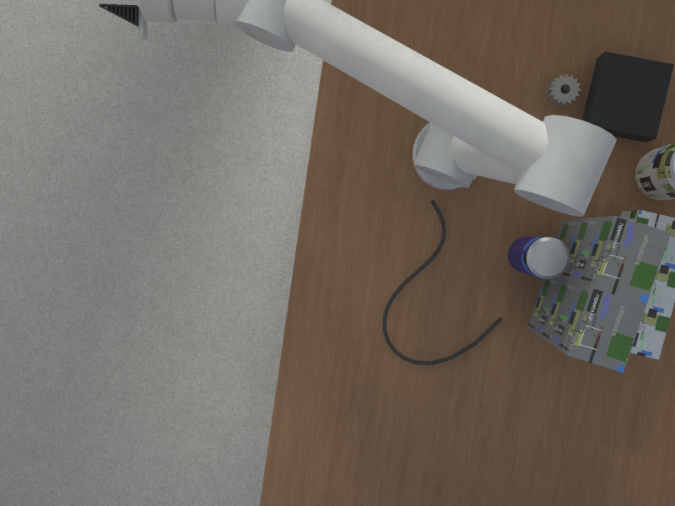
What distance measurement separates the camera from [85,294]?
160.2 cm

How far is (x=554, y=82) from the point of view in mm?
868

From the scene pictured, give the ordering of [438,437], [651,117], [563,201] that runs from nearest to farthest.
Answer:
[563,201] → [651,117] → [438,437]

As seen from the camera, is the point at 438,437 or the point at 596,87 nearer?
the point at 596,87

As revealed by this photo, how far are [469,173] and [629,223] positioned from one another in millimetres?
196

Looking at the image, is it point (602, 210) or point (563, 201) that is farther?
point (602, 210)

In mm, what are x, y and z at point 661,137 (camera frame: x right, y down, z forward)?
(465, -166, 880)

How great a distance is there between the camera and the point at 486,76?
899mm

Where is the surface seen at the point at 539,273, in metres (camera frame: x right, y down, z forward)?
(0.253, 0.026, 0.770)

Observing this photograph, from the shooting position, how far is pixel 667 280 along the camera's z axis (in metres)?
0.822

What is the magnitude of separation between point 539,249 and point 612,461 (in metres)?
0.369

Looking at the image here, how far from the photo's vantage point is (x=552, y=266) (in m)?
0.768

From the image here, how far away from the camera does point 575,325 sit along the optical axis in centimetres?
70.1

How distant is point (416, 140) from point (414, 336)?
0.289 m

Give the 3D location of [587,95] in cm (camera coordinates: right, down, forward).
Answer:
(36.2, -22.7, 88.7)

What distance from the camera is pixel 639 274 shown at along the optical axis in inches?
26.99

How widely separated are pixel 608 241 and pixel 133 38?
1.322 metres

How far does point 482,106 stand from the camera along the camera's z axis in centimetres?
66.3

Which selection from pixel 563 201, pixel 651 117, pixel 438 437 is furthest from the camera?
pixel 438 437

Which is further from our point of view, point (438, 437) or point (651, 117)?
point (438, 437)

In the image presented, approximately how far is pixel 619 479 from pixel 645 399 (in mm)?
124

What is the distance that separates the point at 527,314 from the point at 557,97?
0.315 metres

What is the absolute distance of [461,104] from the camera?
2.193 ft
